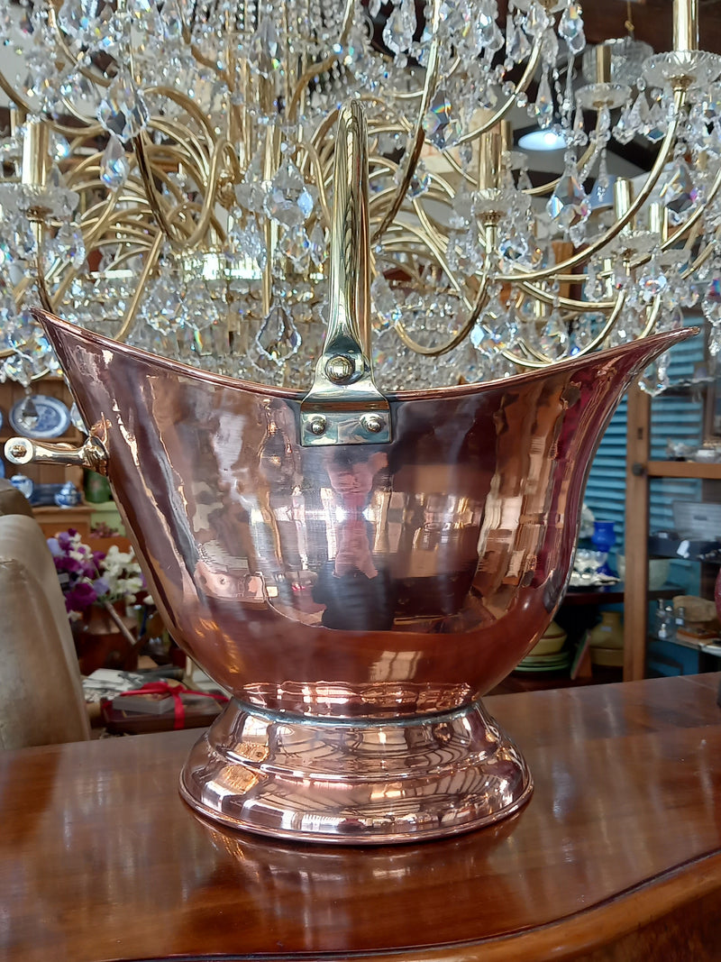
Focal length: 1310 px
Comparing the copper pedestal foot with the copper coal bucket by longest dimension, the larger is the copper coal bucket.
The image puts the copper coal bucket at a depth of 0.84 m.
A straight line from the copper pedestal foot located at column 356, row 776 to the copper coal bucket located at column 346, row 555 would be 0.15 m long.
